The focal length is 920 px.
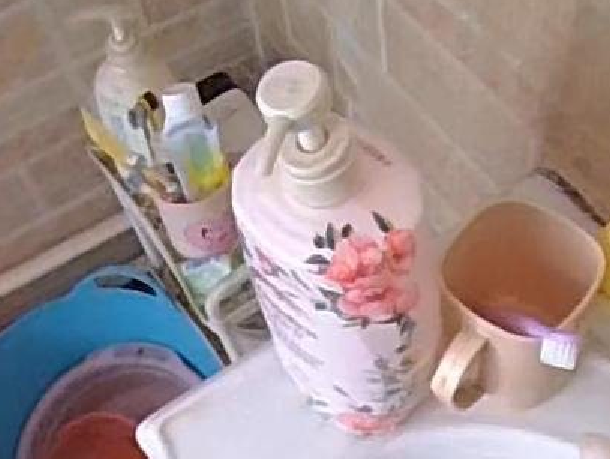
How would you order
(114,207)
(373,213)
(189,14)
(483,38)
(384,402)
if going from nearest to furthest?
1. (373,213)
2. (384,402)
3. (483,38)
4. (189,14)
5. (114,207)

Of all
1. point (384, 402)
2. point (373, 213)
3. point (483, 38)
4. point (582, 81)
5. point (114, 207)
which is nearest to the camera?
point (373, 213)

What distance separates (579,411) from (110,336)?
0.858m

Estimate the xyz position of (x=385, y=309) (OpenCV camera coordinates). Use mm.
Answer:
(38, 38, 431)

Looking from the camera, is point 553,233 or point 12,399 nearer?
point 553,233

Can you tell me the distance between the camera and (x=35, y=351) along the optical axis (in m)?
1.264

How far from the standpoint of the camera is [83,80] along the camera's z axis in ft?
3.485

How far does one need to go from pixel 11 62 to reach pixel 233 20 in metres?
0.267

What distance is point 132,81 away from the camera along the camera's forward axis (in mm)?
911

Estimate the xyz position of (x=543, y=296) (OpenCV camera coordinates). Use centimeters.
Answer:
(14.7, 4.1, 56.3)

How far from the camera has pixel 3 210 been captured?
1.145 meters

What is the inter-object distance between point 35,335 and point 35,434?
0.449 ft

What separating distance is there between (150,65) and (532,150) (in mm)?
531

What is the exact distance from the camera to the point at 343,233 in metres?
0.409

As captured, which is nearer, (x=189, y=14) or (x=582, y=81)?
(x=582, y=81)

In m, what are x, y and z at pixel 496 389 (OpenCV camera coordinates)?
(0.115, 0.096, 0.546)

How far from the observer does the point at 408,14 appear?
29.57 inches

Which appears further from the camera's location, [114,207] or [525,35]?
[114,207]

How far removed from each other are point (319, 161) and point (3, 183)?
0.815m

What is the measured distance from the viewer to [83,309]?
1.265 m

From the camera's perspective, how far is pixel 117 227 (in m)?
1.219

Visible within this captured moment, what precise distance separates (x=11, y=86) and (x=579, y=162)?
65.5 centimetres

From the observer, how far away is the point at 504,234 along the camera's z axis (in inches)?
21.27
